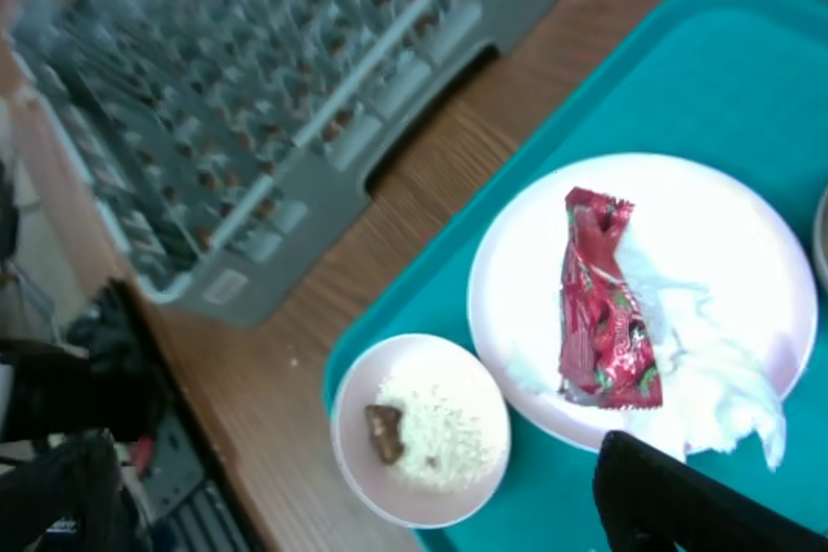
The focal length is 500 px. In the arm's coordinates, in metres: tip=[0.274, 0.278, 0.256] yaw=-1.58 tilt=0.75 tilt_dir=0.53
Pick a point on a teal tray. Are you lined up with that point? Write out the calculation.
Teal tray: pixel (718, 91)
Going straight down, the gripper lands at: (524, 399)
Offset right in the picture ≈ 0.127 m
Offset up in the picture ≈ 0.190 m
Picture right, in the arm's axes = (cos(yaw), sin(yaw)) = (cos(-1.58), sin(-1.58)) = (-0.009, -1.000)
Picture up, in the arm's axes = (-sin(yaw), cos(yaw)) = (1.000, -0.009)
Move = offset right × picture right + offset up × picture up = 0.127 × (-0.009, -1.000) + 0.190 × (1.000, -0.009) = (0.189, -0.129) m
Goal = tip + move = (0.274, 0.278) + (0.189, -0.129) = (0.463, 0.149) m
Length of the move = √(0.189² + (-0.129)²) = 0.229 m
Lined up (within 0.02 m)? 0.229 ≥ 0.02, so no
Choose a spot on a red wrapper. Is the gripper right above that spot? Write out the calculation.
Red wrapper: pixel (609, 370)
Going straight down, the gripper lands at: (524, 399)
Offset right in the picture ≈ 0.050 m
Offset up in the picture ≈ 0.018 m
Picture right, in the arm's axes = (cos(yaw), sin(yaw)) = (cos(-1.58), sin(-1.58)) = (-0.009, -1.000)
Picture up, in the arm's axes = (-sin(yaw), cos(yaw)) = (1.000, -0.009)
Move = offset right × picture right + offset up × picture up = 0.050 × (-0.009, -1.000) + 0.018 × (1.000, -0.009) = (0.018, -0.050) m
Goal = tip + move = (0.274, 0.278) + (0.018, -0.050) = (0.292, 0.228) m
Length of the move = √(0.018² + (-0.050)²) = 0.053 m
Lined up (within 0.02 m)? 0.053 ≥ 0.02, so no
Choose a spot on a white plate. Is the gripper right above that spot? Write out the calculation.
White plate: pixel (715, 238)
Going straight down, the gripper lands at: (524, 399)
Offset right in the picture ≈ 0.112 m
Offset up in the picture ≈ 0.093 m
Picture right, in the arm's axes = (cos(yaw), sin(yaw)) = (cos(-1.58), sin(-1.58)) = (-0.009, -1.000)
Picture up, in the arm's axes = (-sin(yaw), cos(yaw)) = (1.000, -0.009)
Move = offset right × picture right + offset up × picture up = 0.112 × (-0.009, -1.000) + 0.093 × (1.000, -0.009) = (0.092, -0.113) m
Goal = tip + move = (0.274, 0.278) + (0.092, -0.113) = (0.366, 0.165) m
Length of the move = √(0.092² + (-0.113)²) = 0.146 m
Lined up (within 0.02 m)? 0.146 ≥ 0.02, so no
